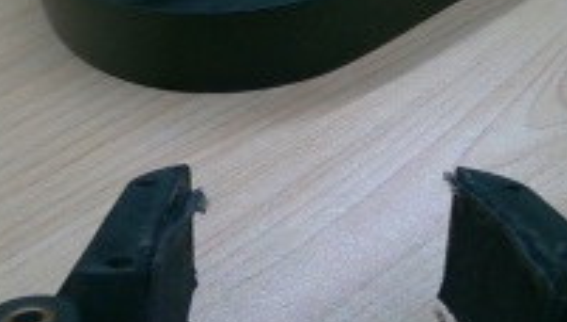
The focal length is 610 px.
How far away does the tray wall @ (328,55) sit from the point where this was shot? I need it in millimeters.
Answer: Estimated at 197 millimeters.
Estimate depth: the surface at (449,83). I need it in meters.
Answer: About 0.197 meters.
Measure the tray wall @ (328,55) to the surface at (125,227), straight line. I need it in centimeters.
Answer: Looks like 12.8 centimeters.
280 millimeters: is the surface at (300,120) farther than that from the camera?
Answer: no
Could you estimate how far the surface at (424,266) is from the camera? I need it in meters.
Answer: Close to 0.155 meters.
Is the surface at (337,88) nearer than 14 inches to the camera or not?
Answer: yes
